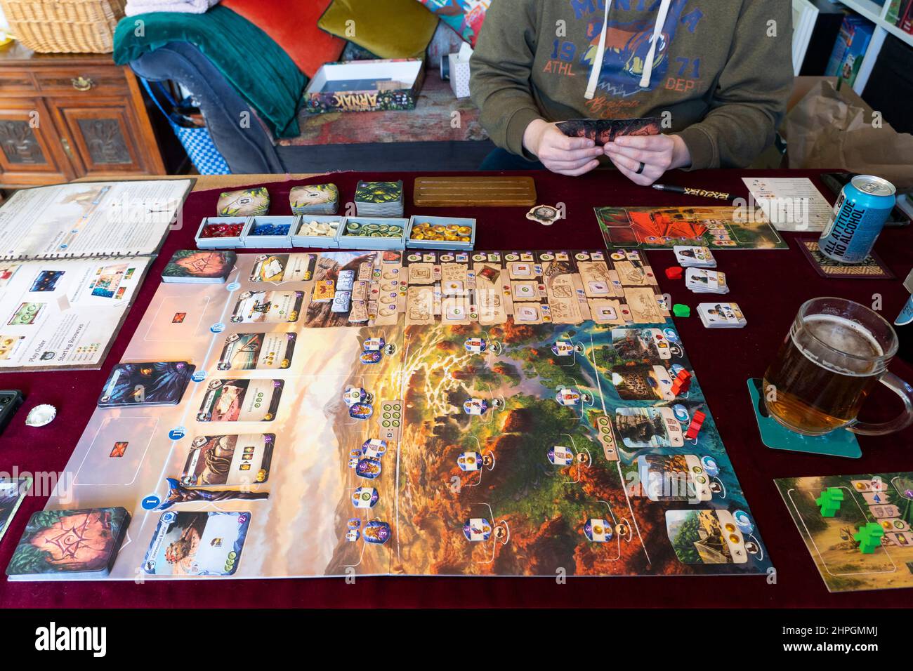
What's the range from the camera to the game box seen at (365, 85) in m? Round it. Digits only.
1.92
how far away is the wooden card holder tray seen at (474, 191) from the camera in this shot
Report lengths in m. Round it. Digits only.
1.07
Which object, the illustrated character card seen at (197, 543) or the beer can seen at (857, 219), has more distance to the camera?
beer can
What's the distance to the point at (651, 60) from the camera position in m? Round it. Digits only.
1.19
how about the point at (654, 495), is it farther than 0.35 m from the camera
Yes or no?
Yes
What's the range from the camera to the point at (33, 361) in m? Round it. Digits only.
0.83
